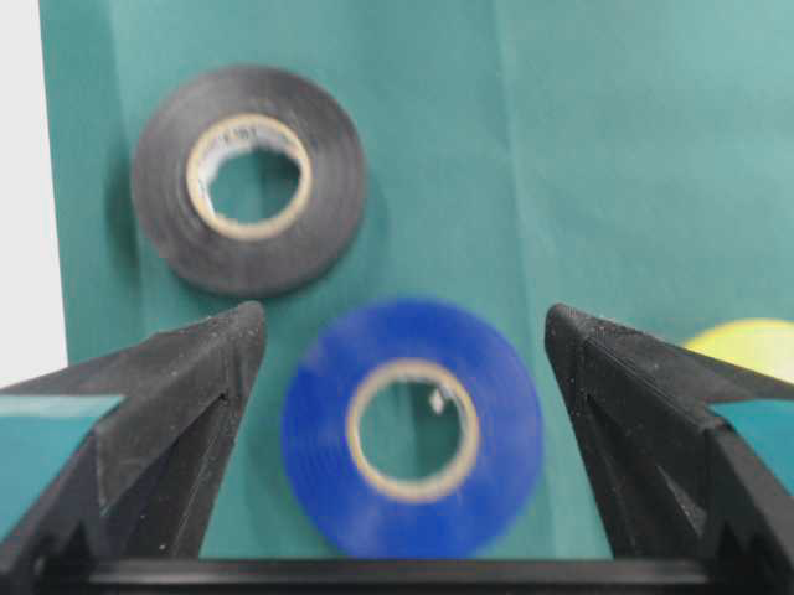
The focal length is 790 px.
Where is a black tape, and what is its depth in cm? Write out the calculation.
Position in the image: (221, 263)
Edge pixels: (132, 181), (364, 181)
Size in pixels = 364 − 132 = 232 px
True size ≈ 6.9 cm
Distance from the camera = focal length × true size / size in pixels = 790 × 6.9 / 232 = 23.5 cm
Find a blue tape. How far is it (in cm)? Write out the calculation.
Position in the image: (367, 523)
Edge pixels: (282, 429), (541, 429)
Size in pixels = 541 − 282 = 259 px
True size ≈ 7.3 cm
Distance from the camera = focal length × true size / size in pixels = 790 × 7.3 / 259 = 22.3 cm
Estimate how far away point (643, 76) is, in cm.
26.4
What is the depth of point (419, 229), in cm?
25.2
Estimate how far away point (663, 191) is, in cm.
25.7
